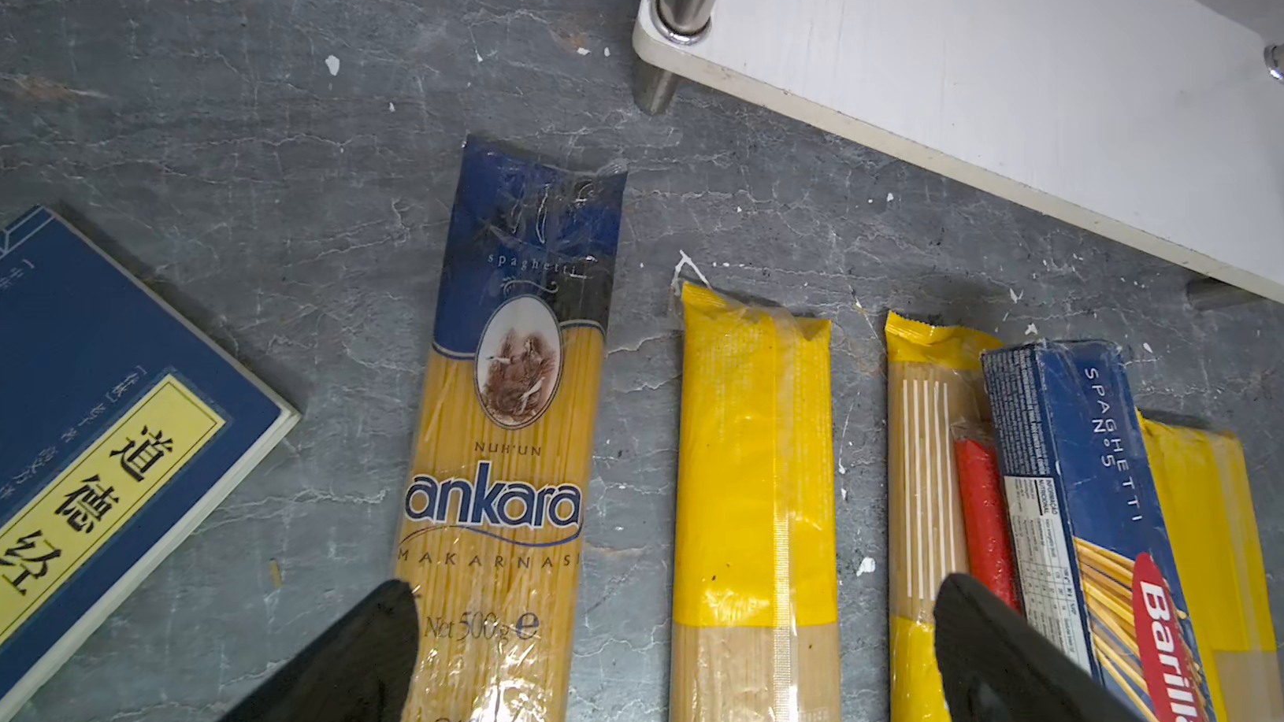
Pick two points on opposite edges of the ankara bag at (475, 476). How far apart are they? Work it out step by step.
Real size ≈ 7.4 cm
Opposite edges: (411, 470), (586, 488)
Size in the image = √((586 - 411)² + (488 - 470)²) = 176 px
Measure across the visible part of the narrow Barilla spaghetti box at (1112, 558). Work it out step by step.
Real size ≈ 7.3 cm
Opposite edges: (1020, 582), (1171, 544)
Size in the image = √((1171 - 1020)² + (582 - 544)²) = 156 px
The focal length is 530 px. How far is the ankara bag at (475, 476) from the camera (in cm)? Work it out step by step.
Depth = focal length × real size / size in the image = 530 × 7.4 / 176 = 22.3 cm
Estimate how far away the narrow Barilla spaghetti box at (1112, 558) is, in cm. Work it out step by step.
Depth = focal length × real size / size in the image = 530 × 7.3 / 156 = 24.8 cm
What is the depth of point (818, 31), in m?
0.281
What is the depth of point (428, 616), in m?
0.210
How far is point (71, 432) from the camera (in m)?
0.201
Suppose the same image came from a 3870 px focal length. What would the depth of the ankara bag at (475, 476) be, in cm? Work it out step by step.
Depth = focal length × real size / size in the image = 3870 × 7.4 / 176 = 162.7 cm
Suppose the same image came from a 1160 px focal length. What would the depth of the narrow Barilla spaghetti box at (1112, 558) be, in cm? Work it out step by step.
Depth = focal length × real size / size in the image = 1160 × 7.3 / 156 = 54.3 cm
